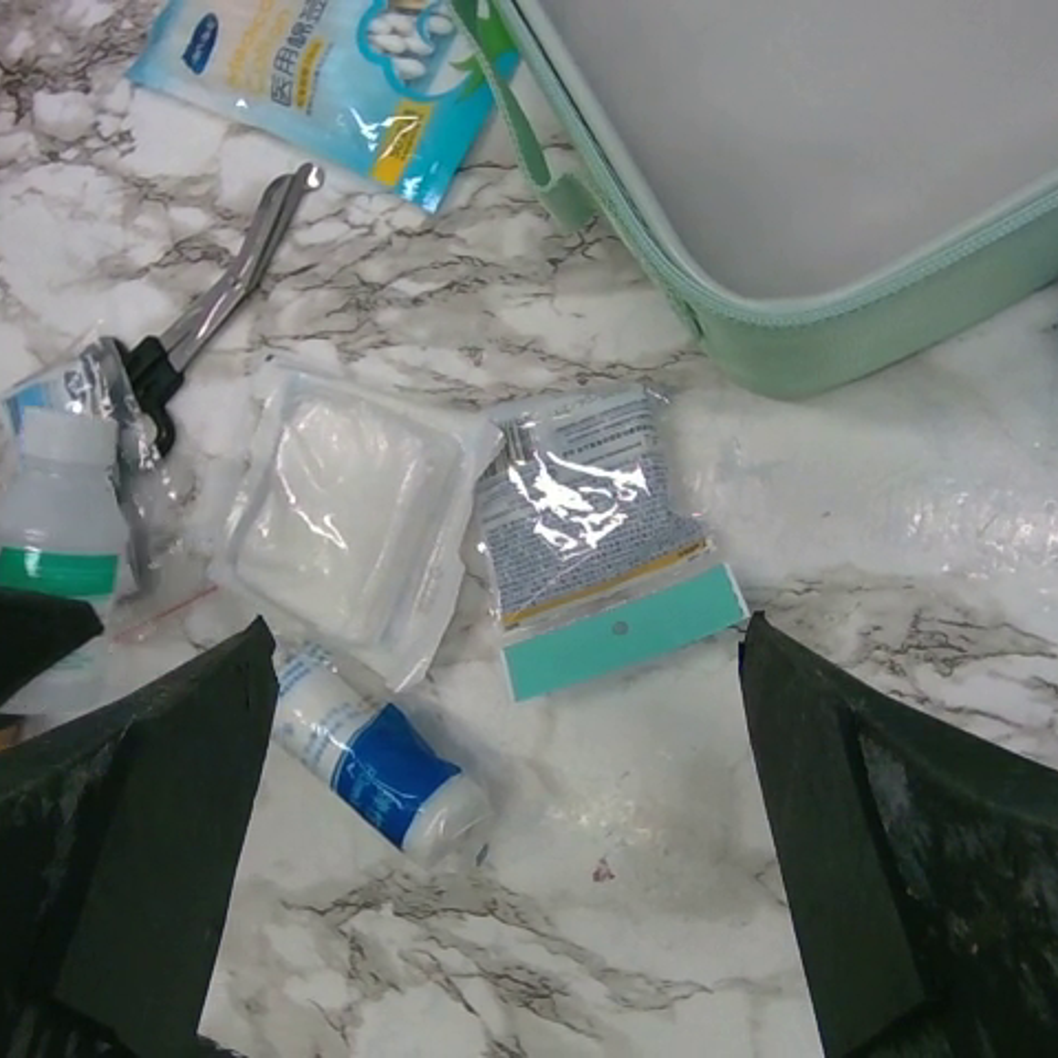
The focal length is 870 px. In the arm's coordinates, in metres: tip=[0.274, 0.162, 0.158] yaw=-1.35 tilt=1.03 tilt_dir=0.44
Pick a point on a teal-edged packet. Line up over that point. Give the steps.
Teal-edged packet: at (607, 578)
Where the gripper would land: (661, 641)
Offset right in the image ≈ -0.017 m
Offset up in the image ≈ 0.020 m
Image right, in the arm's axes = (cos(yaw), sin(yaw)) = (cos(-1.35), sin(-1.35)) = (0.219, -0.976)
Image up, in the arm's axes = (-sin(yaw), cos(yaw)) = (0.976, 0.219)
Move = offset right * image right + offset up * image up = -0.017 * (0.219, -0.976) + 0.020 * (0.976, 0.219) = (0.016, 0.021) m
New position = tip + move = (0.274, 0.162) + (0.016, 0.021) = (0.290, 0.183) m
Length of the move = sqrt(0.016^2 + 0.021^2) = 0.026 m
Lined up before the move (within 0.02 m)? 0.026 >= 0.02, so no
